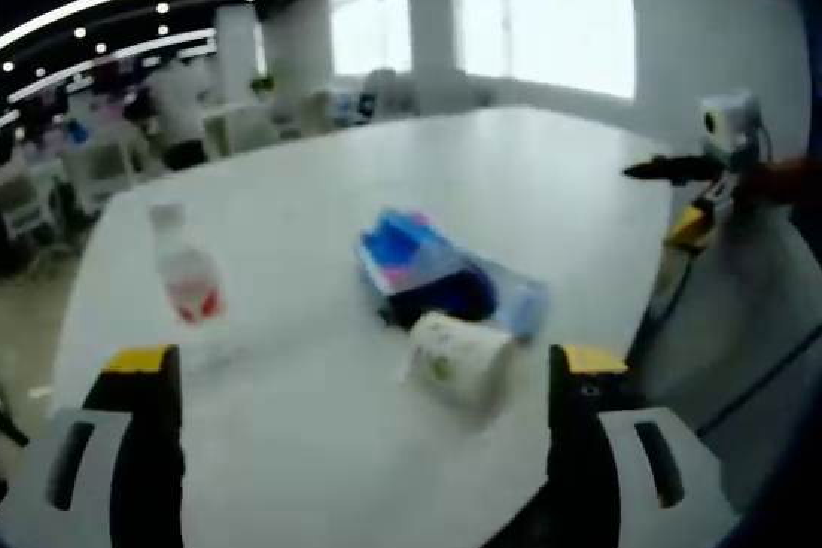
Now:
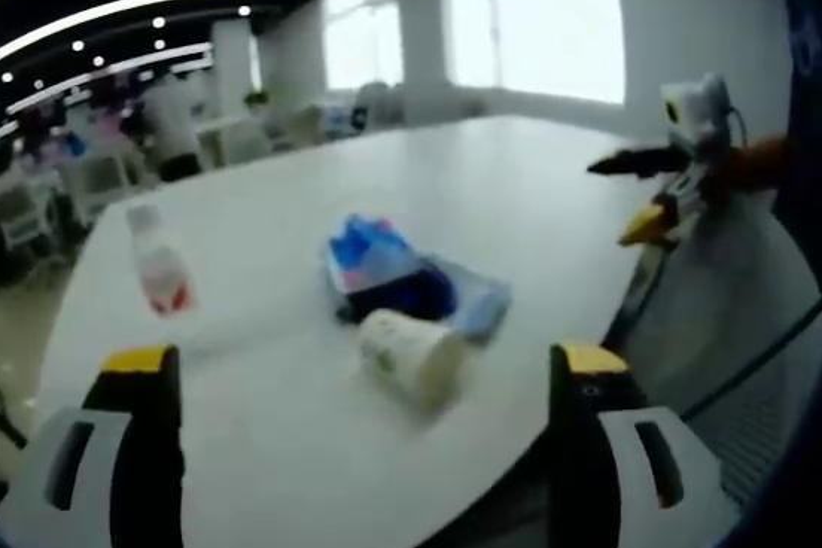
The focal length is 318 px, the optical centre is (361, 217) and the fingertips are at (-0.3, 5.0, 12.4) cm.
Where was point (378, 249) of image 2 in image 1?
[423, 248]
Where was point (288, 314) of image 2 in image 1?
[323, 315]
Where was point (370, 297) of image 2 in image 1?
[413, 297]
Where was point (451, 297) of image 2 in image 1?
[493, 297]
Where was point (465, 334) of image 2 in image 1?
[515, 338]
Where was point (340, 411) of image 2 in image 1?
[390, 419]
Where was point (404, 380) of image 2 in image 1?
[461, 388]
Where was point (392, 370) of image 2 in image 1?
[448, 377]
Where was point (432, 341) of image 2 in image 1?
[492, 348]
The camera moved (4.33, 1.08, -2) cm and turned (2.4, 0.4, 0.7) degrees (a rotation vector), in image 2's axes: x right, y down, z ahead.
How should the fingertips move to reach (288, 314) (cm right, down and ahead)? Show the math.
Same point in image 1: (323, 315)
Lens distortion: too large to triangulate
Depth by eye ≈ 36.6 cm
Right of the camera ≈ -8.9 cm
Down from the camera ≈ 11.8 cm
From the fingertips = (right, down, depth) − fingertips = (-8.9, 11.8, 36.6) − (-0.3, 5.0, 12.4) = (-8.6, 6.8, 24.2) cm
Would closing now pinch that exact spot? no
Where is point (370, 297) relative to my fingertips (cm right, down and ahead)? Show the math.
Same point in image 1: (413, 297)
Lens distortion: small
Corrected for the turn = (413, 297) rotated by (-2.4, -0.4, -0.7) degrees = (412, 311)
Shift in x = 412 − 370 = 42 px
Pixels from centre = 412 − 361 = 51 px
Depth = (focal length × move right − pixels from centre × move ahead) ÷ shift = (318 × 4.33 − 51 × (-2)) ÷ 42 = (1376.94 − (-102)) ÷ 42 = 1478.94 ÷ 42 = 35.2 cm
Right of the camera = (x − centre x) × depth ÷ focal length = (370 − 361) × 35.2 ÷ 318 = 1.0 cm
Down from the camera = (y − centre y) × depth ÷ focal length = (297 − 217) × 35.2 ÷ 318 = 8.9 cm
From the fingertips = (right, down, depth) − fingertips = (1.0, 8.9, 35.2) − (-0.3, 5.0, 12.4) = (1.3, 3.9, 22.8) cm
Would closing now pinch that exact spot? no
